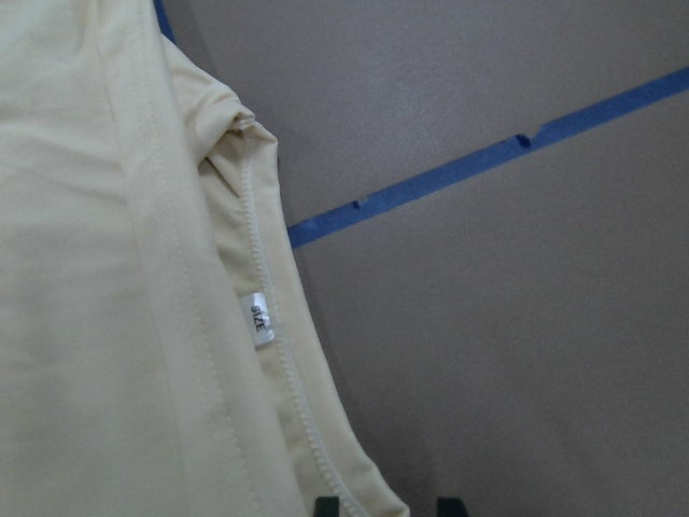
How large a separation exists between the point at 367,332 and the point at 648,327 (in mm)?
101

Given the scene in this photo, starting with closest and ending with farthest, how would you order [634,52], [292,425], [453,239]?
[292,425] < [453,239] < [634,52]

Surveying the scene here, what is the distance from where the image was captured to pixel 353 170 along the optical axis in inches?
8.42

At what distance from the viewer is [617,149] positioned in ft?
0.674

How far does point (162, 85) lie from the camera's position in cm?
21.9

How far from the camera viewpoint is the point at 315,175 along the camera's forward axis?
215mm

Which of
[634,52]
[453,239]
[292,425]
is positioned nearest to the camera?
[292,425]

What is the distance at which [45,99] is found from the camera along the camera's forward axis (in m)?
0.232

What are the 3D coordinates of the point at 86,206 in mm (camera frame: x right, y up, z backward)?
(-113, 22, -217)

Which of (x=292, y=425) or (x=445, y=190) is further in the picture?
(x=445, y=190)

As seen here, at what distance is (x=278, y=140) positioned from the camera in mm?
223

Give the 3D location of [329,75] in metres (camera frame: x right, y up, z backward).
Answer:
(-0.007, 0.085, -0.233)

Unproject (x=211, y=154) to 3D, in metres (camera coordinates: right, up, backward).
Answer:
(-0.058, 0.044, -0.214)

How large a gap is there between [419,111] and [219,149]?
0.090 meters

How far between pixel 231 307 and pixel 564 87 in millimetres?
170

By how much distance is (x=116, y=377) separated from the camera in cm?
19.2

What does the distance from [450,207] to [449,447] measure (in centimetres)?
9.2

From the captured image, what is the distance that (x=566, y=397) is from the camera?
0.564 ft

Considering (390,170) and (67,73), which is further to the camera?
(67,73)

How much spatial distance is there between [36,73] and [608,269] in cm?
26.9

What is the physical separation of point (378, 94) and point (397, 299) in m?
0.098

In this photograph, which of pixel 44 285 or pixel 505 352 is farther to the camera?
pixel 44 285

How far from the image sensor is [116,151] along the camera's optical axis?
0.222 m
